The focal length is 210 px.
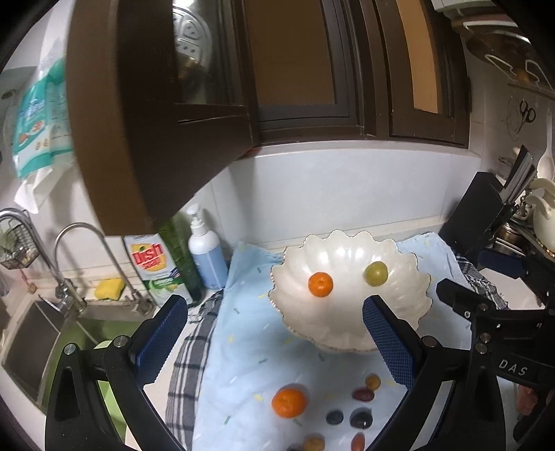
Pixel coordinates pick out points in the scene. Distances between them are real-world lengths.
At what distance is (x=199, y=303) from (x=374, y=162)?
1.517 ft

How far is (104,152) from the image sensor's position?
0.08 m

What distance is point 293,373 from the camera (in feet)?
0.87

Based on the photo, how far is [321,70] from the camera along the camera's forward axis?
406mm

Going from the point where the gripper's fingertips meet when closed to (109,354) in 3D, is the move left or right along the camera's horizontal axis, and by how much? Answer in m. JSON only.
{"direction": "left", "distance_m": 0.063}

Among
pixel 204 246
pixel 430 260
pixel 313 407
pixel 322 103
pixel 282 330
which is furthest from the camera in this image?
pixel 322 103

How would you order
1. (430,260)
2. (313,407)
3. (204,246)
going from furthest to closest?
(430,260) → (204,246) → (313,407)

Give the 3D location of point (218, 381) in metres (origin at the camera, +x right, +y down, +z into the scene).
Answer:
(-0.085, 0.219, 0.257)

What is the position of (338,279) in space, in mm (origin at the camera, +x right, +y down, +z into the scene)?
(127, 89, 413)

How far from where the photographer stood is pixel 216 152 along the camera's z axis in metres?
0.20

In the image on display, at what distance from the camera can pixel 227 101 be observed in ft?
0.91

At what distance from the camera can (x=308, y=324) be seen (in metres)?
0.33

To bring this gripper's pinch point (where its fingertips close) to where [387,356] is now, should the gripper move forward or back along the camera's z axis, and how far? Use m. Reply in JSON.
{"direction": "back", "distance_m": 0.058}

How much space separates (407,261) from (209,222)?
1.329ft

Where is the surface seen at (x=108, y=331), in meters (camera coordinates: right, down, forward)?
(-0.457, 0.262, 0.409)

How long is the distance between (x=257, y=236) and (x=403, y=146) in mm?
393

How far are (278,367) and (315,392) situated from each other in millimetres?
69

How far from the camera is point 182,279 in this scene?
358mm

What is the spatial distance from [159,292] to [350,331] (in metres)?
0.35

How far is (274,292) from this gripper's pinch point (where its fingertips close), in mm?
213

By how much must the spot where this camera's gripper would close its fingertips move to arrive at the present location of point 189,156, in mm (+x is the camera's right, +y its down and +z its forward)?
(-65, -95, 16)

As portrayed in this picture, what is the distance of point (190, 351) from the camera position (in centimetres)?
30.1

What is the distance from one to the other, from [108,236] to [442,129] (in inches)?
28.70

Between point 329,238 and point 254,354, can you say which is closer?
point 254,354

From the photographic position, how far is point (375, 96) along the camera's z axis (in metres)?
0.37

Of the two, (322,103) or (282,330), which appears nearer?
(282,330)

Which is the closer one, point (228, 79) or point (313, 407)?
point (313, 407)
